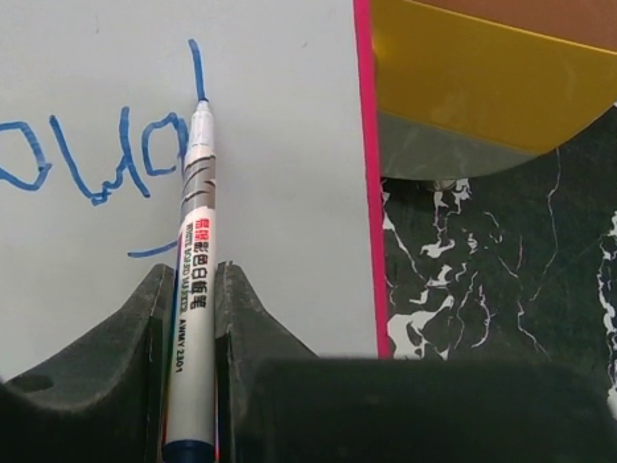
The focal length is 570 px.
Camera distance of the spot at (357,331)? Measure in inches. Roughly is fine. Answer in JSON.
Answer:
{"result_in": 10}
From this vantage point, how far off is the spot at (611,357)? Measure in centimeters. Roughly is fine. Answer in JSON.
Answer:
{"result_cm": 38}
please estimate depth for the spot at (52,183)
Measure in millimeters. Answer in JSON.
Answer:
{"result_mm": 187}
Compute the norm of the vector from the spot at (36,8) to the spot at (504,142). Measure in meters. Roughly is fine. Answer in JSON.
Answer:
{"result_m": 0.24}
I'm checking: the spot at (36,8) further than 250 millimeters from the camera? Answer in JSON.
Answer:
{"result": false}
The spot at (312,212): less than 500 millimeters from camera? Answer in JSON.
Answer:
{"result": true}
